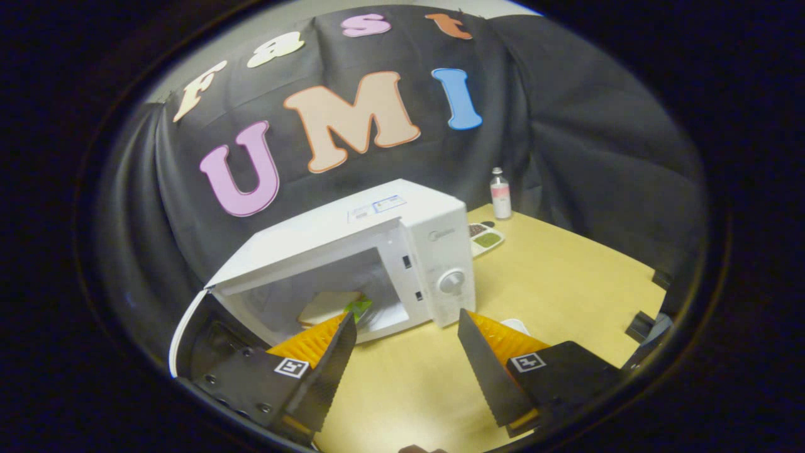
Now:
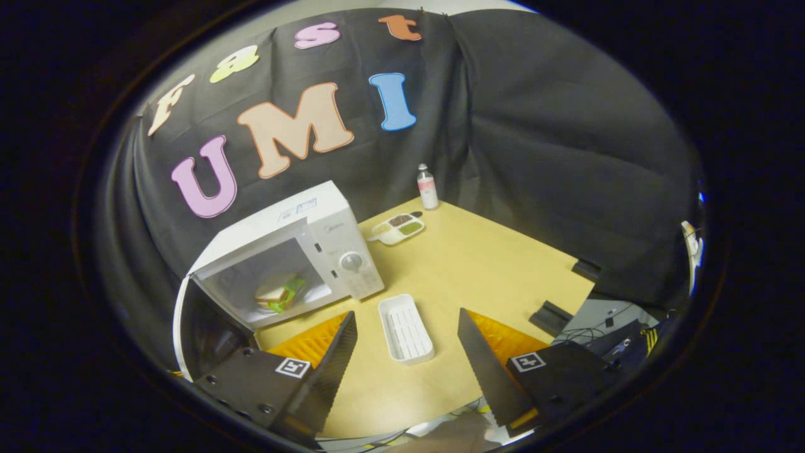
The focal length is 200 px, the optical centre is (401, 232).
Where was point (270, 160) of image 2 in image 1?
[323, 151]
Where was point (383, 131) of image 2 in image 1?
[450, 129]
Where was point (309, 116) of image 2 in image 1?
[369, 105]
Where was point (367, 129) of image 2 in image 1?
[433, 125]
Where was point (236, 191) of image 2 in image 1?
[278, 187]
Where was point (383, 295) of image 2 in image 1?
hidden
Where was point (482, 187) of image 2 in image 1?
[543, 198]
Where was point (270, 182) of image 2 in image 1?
[321, 178]
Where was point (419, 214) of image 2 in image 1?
[491, 224]
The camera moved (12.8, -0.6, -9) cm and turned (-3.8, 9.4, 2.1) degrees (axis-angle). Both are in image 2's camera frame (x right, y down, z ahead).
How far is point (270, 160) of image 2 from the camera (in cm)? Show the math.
Match in image 1: (323, 151)
Lens distortion: too large to triangulate
Depth ≈ 53.4 cm
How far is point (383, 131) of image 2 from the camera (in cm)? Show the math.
Match in image 1: (450, 129)
Lens distortion: too large to triangulate
Depth ≈ 67.3 cm
